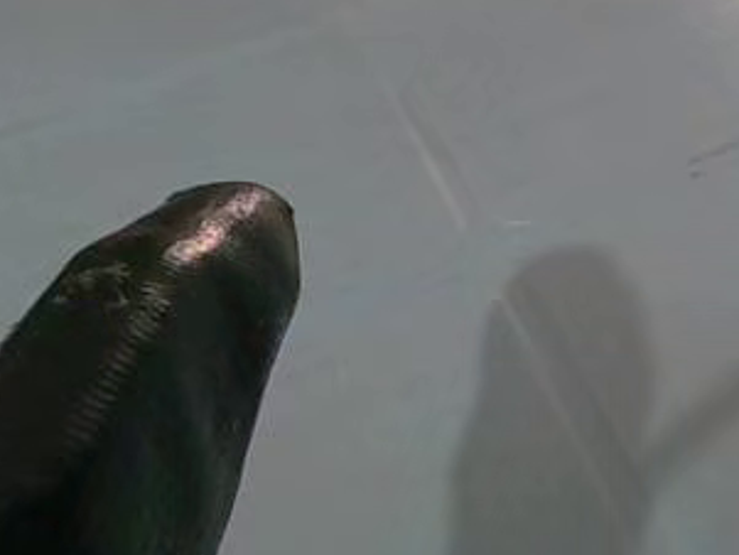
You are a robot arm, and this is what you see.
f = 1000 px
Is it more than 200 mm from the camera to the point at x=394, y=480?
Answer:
no
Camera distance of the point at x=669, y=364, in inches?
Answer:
6.5 in
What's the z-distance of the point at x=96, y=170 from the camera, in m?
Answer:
0.248 m
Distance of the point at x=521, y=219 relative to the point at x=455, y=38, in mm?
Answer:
89 mm
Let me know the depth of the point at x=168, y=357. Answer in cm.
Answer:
7.6 cm
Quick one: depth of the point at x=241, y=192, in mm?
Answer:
103 mm
